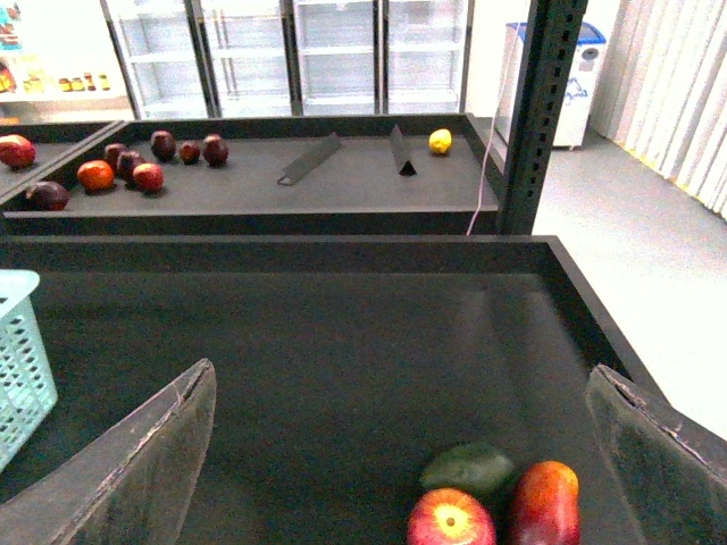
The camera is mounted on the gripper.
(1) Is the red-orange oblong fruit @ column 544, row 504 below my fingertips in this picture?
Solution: Yes.
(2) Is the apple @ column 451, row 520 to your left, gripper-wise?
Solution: no
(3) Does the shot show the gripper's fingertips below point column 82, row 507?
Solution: No.
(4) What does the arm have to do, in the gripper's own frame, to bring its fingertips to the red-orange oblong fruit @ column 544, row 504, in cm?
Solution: The TCP reaches the red-orange oblong fruit @ column 544, row 504 after a tool-frame translation of 16.2 centimetres to the right, 32.7 centimetres down and 18.4 centimetres forward.
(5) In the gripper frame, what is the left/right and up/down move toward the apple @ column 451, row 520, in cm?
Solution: In the gripper frame, pointing the fingers straight at the apple @ column 451, row 520 calls for a shift of 7.1 centimetres to the right and 32.2 centimetres down.
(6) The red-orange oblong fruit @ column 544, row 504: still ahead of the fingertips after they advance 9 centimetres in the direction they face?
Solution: yes
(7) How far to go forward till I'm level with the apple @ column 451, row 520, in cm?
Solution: For the fingertips to be even with the apple @ column 451, row 520, the arm must advance 16.5 centimetres.
